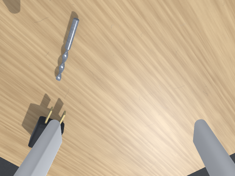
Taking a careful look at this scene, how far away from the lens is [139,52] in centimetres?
20.7

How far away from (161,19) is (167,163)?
0.192 metres

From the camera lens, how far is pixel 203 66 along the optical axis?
22.1 cm

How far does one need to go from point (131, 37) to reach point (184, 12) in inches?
1.80

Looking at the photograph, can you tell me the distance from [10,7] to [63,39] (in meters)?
0.044

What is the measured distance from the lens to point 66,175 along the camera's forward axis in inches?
11.97

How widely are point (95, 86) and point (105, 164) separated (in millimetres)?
118

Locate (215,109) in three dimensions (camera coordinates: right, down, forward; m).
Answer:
(0.104, 0.023, 0.255)

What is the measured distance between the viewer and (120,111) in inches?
9.69

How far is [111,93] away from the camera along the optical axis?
0.232 m

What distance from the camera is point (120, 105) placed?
24.2 cm

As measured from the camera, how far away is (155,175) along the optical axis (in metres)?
0.319

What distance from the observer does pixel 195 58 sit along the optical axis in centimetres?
21.5

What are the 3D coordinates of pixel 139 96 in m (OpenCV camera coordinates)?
(0.022, 0.008, 0.237)

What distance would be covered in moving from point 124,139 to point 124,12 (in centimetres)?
14.6

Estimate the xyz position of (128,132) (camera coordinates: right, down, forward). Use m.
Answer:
(0.012, 0.049, 0.266)

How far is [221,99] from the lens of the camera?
24.7 centimetres
